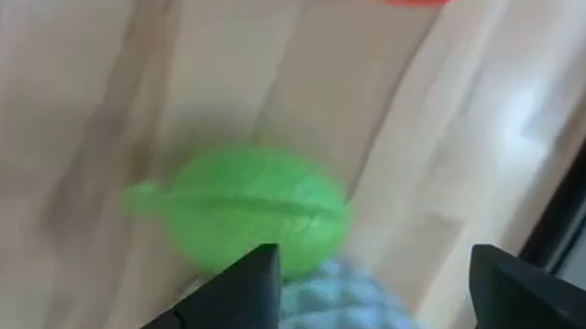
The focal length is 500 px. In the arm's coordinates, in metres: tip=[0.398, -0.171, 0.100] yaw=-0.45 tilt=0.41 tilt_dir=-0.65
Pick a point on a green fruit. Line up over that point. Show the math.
Green fruit: pixel (250, 197)
Where the gripper would land: (263, 122)
Error right in the picture ≈ -0.016 m
Error up in the picture ≈ -0.012 m
Picture right, in the arm's axes = (cos(yaw), sin(yaw)) = (cos(-0.45), sin(-0.45)) = (0.900, -0.435)
Picture up, in the arm's axes = (-sin(yaw), cos(yaw)) = (0.435, 0.900)
Move = error right · picture right + error up · picture up = -0.016 · (0.900, -0.435) + (-0.012) · (0.435, 0.900) = (-0.020, -0.004) m
New position = tip + move = (0.398, -0.171) + (-0.020, -0.004) = (0.378, -0.175) m
Distance to move = √((-0.020)² + (-0.004)²) = 0.02040 m
Lined up already (within 0.02 m)? 0.02040 ≥ 0.02, so no
